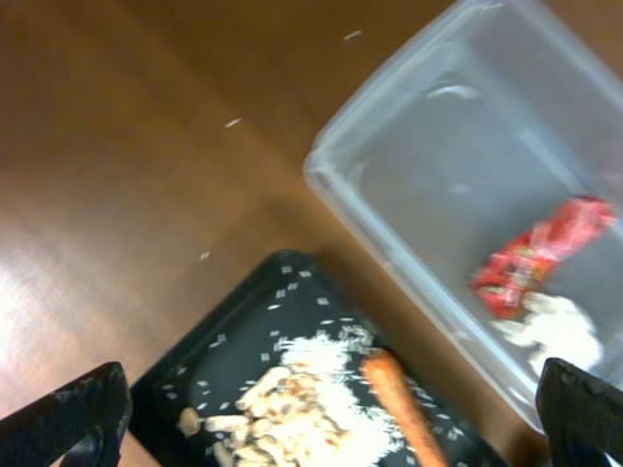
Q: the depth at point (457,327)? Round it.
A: 36 cm
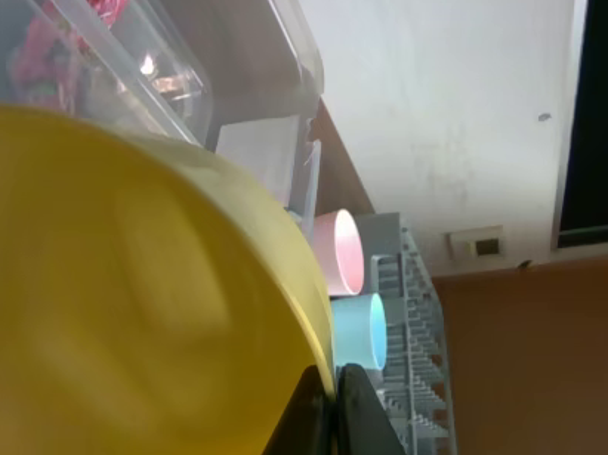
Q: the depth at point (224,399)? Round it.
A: 14 cm
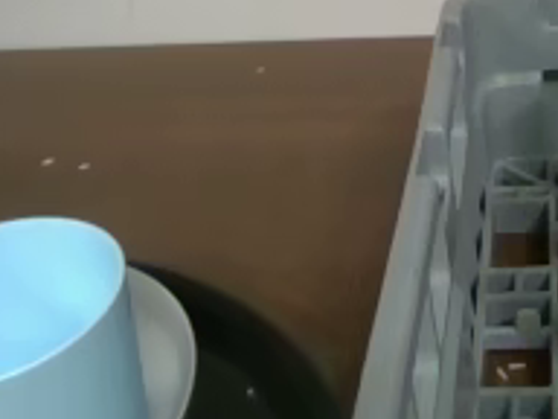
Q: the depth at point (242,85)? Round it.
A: 61 cm
